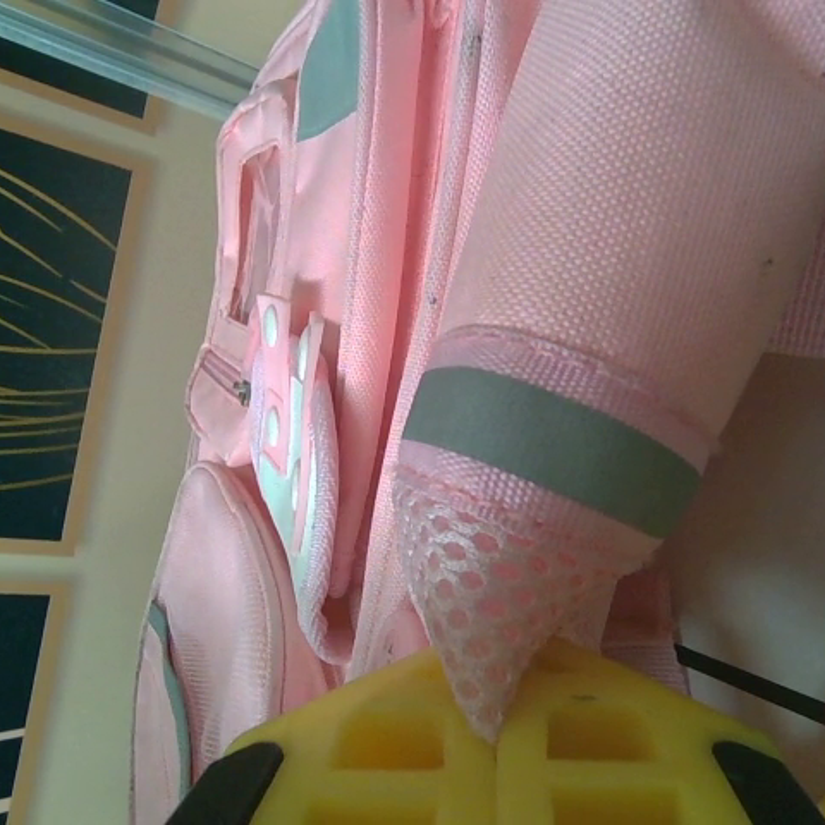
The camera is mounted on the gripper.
[request] my fingertips and the big soft pink fabric backpack seen at (526, 227): how far apart?
A) 2.3 inches
B) 4.9 inches
C) 10.5 inches
D) 22.4 inches
[reply] A)
